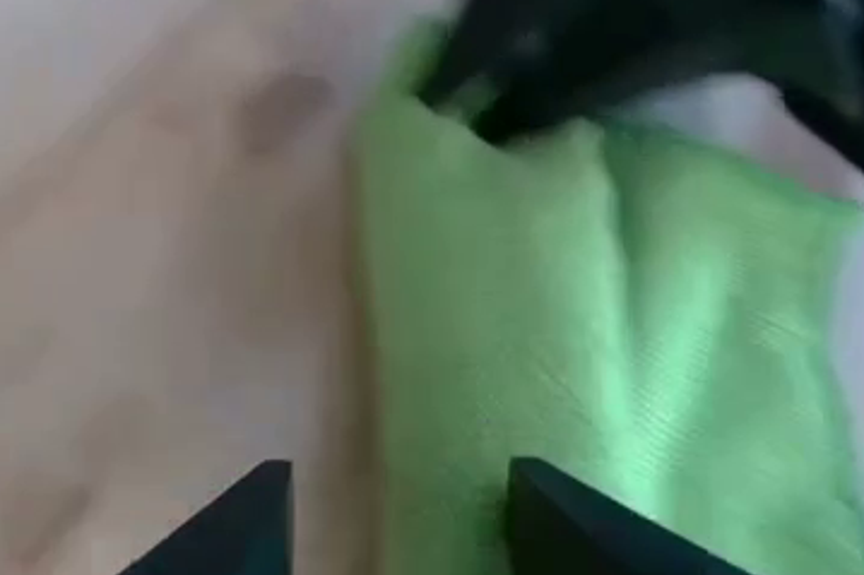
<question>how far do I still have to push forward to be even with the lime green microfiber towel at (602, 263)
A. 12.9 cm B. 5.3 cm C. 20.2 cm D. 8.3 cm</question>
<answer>B. 5.3 cm</answer>
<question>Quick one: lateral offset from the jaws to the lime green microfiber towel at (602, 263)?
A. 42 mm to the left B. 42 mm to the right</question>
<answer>B. 42 mm to the right</answer>
